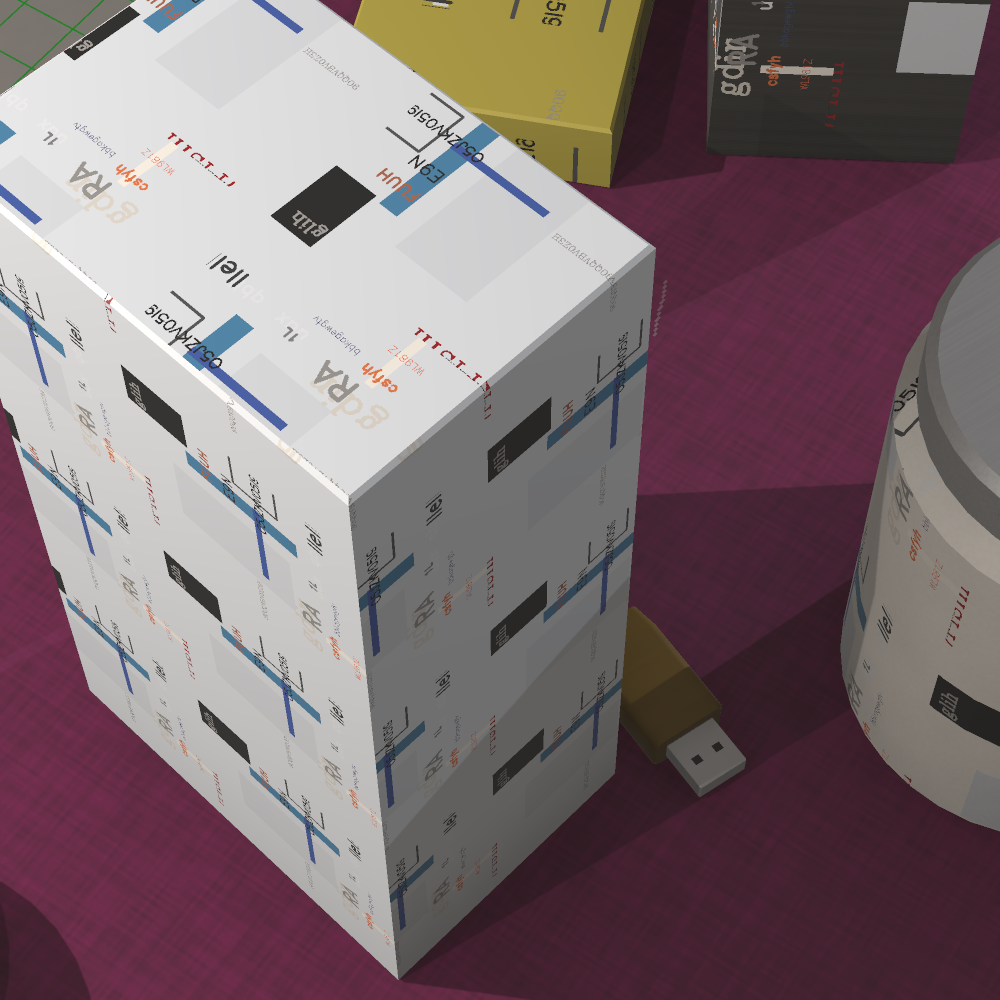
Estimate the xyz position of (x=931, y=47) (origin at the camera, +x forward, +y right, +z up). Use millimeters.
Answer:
(569, 101, 106)

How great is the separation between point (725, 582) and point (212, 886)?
0.428ft

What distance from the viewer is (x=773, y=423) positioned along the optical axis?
0.562 meters

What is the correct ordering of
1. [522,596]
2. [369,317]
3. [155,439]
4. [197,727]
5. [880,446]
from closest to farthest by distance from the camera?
[369,317]
[155,439]
[522,596]
[197,727]
[880,446]

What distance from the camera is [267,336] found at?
35.5 cm

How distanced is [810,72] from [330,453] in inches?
10.66

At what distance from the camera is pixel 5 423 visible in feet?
1.846

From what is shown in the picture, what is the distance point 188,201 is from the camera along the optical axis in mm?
369

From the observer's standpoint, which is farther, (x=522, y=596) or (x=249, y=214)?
(x=522, y=596)

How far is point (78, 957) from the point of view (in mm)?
492

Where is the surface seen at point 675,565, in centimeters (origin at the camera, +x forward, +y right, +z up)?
(54.1, 3.9, -1.5)

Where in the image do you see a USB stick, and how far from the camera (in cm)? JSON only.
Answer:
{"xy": [673, 709], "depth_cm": 51.0}

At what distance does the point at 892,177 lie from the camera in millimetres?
601

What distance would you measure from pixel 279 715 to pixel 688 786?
0.377 feet

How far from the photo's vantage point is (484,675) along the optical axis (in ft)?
1.379

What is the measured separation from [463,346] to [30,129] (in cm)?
7.9

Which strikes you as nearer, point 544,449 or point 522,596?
point 544,449

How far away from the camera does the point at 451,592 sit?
0.387 metres
